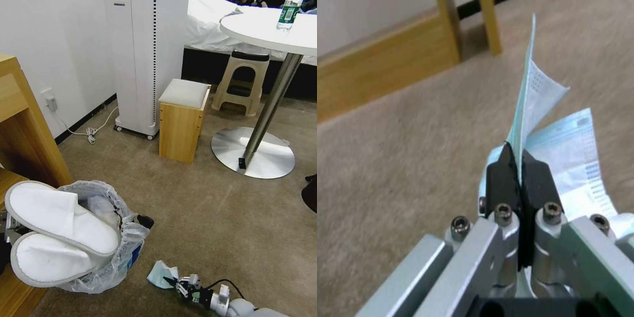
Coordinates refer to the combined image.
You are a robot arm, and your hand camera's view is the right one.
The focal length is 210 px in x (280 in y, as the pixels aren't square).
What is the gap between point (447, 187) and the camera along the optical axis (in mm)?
233

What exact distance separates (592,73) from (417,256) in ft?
1.013

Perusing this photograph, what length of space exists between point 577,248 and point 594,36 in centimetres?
40.3

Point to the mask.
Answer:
[546, 145]

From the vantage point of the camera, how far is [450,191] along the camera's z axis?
226mm

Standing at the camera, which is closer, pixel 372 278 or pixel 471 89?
pixel 372 278

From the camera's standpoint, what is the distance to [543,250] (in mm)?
91

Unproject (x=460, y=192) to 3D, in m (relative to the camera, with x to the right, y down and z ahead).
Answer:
(-0.015, 0.026, 0.220)

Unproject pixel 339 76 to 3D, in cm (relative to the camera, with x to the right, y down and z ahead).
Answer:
(-32.7, -14.8, 54.4)

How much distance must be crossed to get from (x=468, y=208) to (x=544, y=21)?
0.492m

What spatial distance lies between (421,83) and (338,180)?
0.873 ft

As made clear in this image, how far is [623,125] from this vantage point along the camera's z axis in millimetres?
201

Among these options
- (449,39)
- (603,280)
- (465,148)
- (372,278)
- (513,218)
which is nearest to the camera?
(603,280)

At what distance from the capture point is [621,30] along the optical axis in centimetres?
35.3

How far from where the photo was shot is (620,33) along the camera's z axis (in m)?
0.345

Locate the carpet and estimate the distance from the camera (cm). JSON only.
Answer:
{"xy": [392, 167], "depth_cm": 30.1}

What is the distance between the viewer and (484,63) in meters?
0.474

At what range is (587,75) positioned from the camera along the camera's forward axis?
28.9 cm

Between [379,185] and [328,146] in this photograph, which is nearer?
[379,185]
